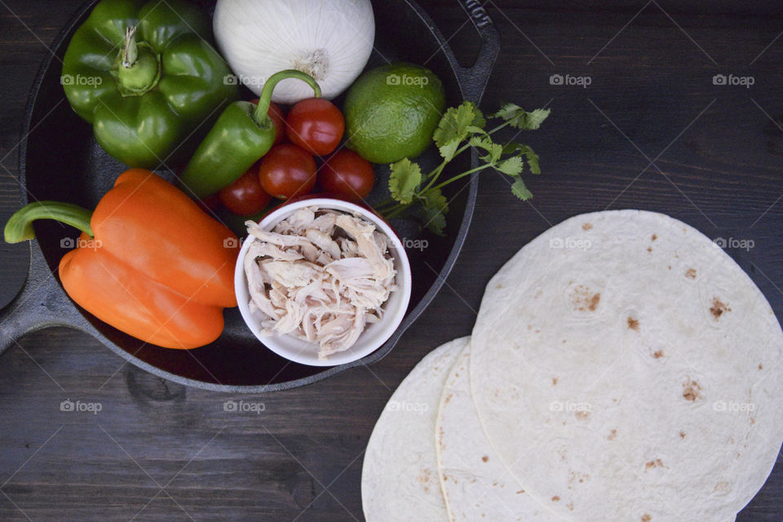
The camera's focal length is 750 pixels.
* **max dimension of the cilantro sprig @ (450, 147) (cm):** 11.1
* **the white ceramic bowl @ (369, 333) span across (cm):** 8.8
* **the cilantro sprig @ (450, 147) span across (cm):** 6.4
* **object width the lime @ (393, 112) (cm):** 5.4
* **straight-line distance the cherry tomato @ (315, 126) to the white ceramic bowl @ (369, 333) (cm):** 11.6
